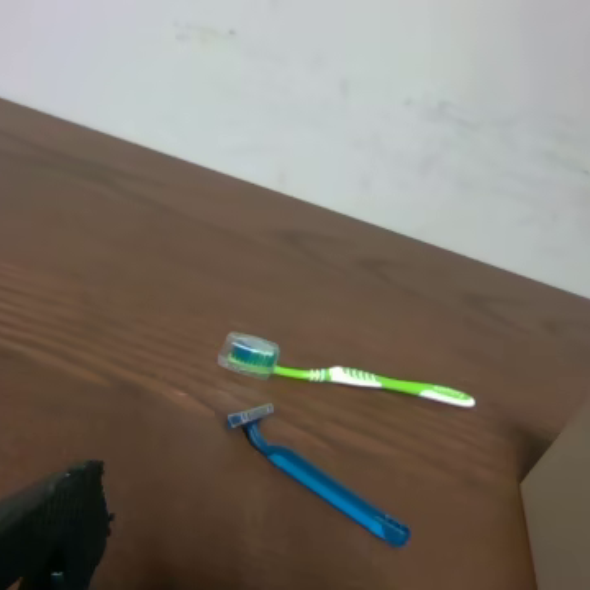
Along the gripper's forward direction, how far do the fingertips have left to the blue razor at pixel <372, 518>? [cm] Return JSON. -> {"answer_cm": 13.0}
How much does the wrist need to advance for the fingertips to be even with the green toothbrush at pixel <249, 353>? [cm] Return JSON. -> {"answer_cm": 22.0}
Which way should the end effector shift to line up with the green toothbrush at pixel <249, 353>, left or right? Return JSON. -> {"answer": "left"}
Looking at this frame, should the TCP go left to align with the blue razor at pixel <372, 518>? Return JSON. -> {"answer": false}
